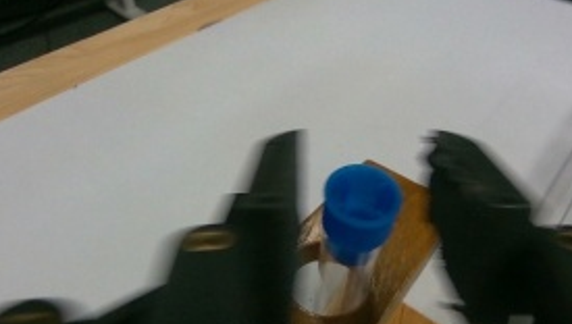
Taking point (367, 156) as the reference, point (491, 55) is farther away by 8.5 centimetres.
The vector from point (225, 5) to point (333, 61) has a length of 17.9 centimetres.
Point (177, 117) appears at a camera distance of 31.1 centimetres.
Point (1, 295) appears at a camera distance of 21.8 centimetres.
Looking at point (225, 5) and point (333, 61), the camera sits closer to point (333, 61).
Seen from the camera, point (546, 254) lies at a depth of 6.3 centimetres.
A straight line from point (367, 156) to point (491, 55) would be 17.2 centimetres long.
